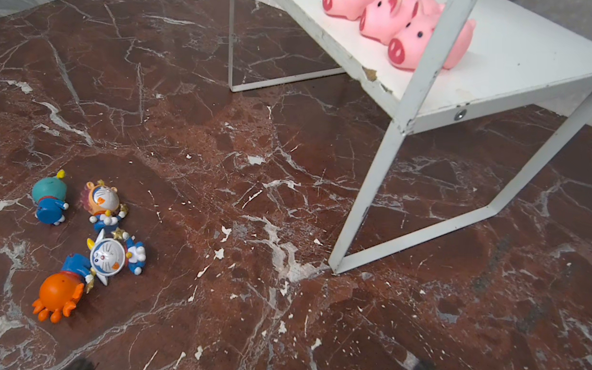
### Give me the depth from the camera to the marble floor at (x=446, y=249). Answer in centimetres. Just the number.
34.3

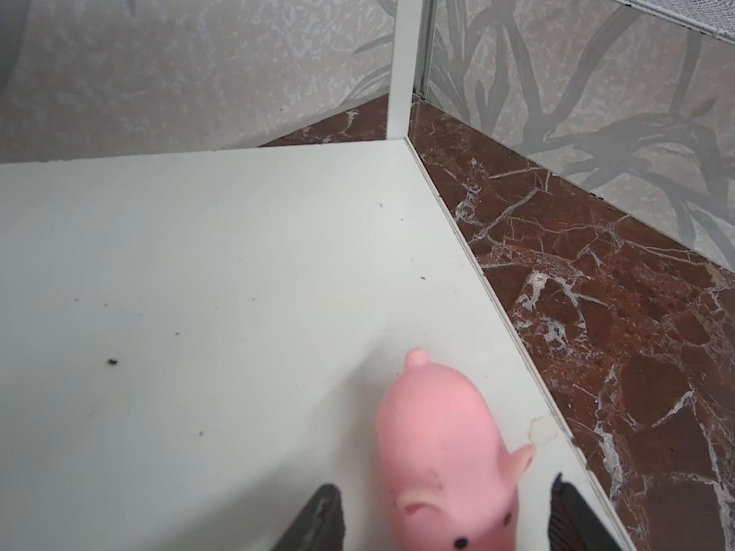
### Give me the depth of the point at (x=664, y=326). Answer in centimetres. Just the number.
35.1

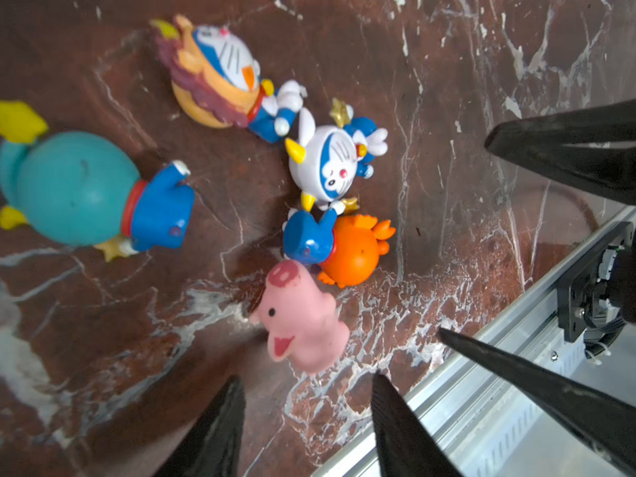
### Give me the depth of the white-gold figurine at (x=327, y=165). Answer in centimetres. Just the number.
10.3

